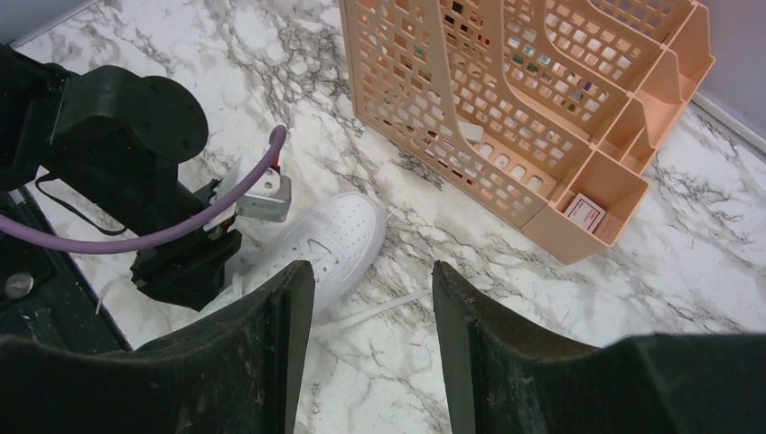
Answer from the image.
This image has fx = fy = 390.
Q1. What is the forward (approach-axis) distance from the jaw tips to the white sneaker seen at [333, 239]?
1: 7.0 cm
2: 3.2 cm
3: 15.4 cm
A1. 3: 15.4 cm

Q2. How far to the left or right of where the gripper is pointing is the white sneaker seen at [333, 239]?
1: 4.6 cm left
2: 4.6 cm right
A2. 1: 4.6 cm left

